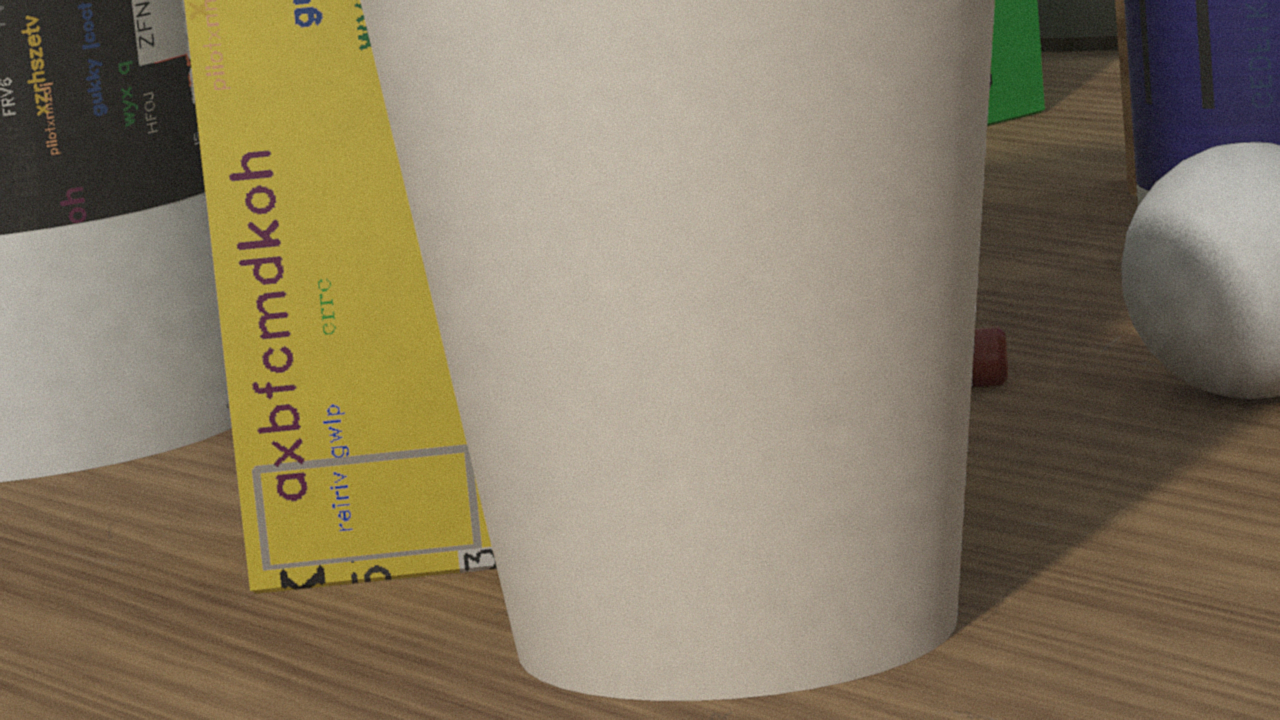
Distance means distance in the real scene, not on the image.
The vector from the point at (758,191) to the point at (285,602) has a length of 12.1 centimetres.
Between the point at (285,602) and the point at (182,71), the one more in the foreground is the point at (285,602).
Of the point at (758,191) and the point at (287,295), the camera is farther from the point at (287,295).
The distance from the camera to the point at (538,604) is 56.0 centimetres.
The distance from the camera to the point at (693,687) comes out to 55.1 centimetres.
Seen from the camera, the point at (821,269) lies at a depth of 53.5 centimetres.
